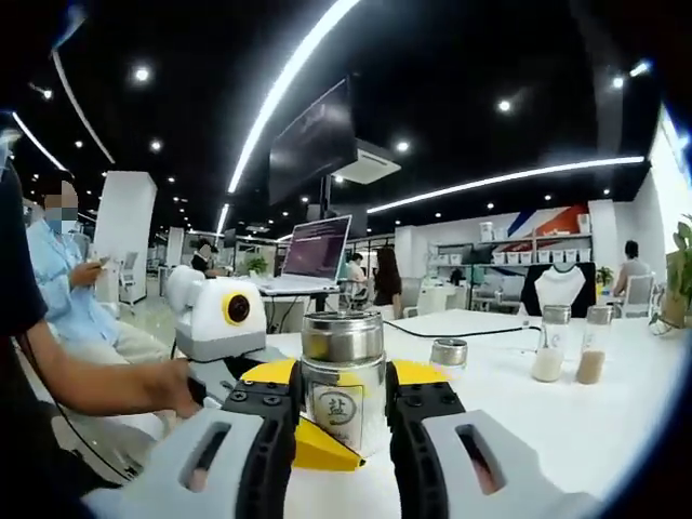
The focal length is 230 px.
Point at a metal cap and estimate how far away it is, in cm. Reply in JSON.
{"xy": [335, 335], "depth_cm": 10.4}
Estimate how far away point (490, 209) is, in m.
4.58
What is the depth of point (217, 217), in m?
5.30
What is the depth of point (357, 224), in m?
2.11
